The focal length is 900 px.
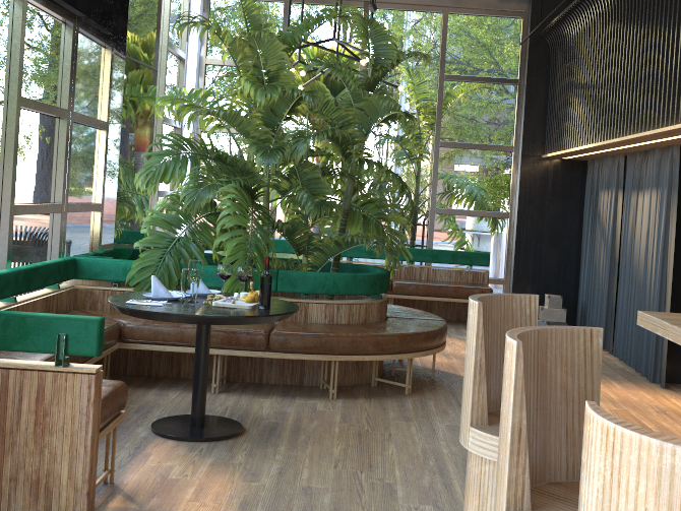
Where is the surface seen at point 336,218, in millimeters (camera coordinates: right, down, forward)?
(-30, -325, 7970)

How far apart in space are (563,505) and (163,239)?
16.0 ft

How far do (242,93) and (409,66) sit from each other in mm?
4049

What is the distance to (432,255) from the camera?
10.8m

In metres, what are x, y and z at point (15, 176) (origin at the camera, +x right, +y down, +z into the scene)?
(-2.07, -0.51, 5.82)

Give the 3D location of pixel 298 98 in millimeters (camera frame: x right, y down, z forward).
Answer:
(-329, -1226, 6975)

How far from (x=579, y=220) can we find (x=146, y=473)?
291 inches

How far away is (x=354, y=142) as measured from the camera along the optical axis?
7.22 meters

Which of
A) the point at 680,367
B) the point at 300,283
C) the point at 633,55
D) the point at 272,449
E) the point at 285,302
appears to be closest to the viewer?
the point at 272,449

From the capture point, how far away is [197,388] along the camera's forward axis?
5.33 m

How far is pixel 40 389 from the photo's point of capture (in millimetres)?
3850

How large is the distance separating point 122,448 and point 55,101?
286 centimetres

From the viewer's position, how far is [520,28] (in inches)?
425

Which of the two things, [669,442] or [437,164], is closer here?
[669,442]

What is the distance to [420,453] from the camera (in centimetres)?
515

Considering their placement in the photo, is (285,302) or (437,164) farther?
(437,164)

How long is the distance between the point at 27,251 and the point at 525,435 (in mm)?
4932

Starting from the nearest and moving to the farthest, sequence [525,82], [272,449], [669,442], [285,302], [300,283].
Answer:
[669,442], [272,449], [285,302], [300,283], [525,82]

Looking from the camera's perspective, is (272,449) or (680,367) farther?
(680,367)

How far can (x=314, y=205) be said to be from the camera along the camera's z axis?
6.66m

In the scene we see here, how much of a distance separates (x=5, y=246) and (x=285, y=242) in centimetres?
526

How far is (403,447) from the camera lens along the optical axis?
5.26 meters

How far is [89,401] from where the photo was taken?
12.6 feet
